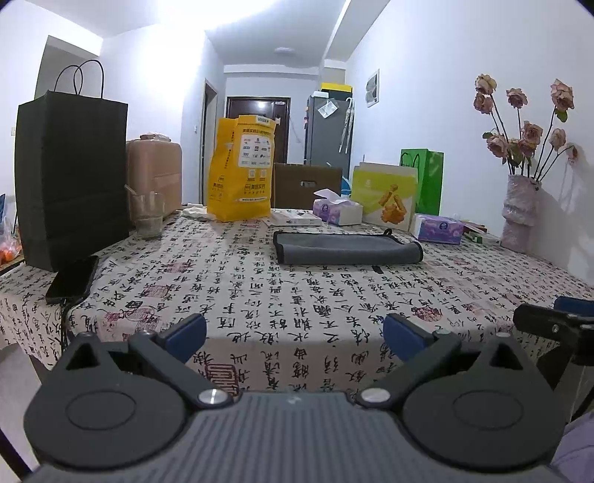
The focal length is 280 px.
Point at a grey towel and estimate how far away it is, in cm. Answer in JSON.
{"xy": [347, 251], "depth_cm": 49.1}
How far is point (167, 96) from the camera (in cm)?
248.2
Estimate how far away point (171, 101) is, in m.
2.508
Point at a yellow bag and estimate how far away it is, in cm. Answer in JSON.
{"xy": [241, 167], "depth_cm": 72.6}
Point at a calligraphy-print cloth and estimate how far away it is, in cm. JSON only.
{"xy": [260, 297], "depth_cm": 35.8}
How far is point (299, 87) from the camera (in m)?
4.416
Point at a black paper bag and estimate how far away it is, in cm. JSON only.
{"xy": [71, 178], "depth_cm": 36.6}
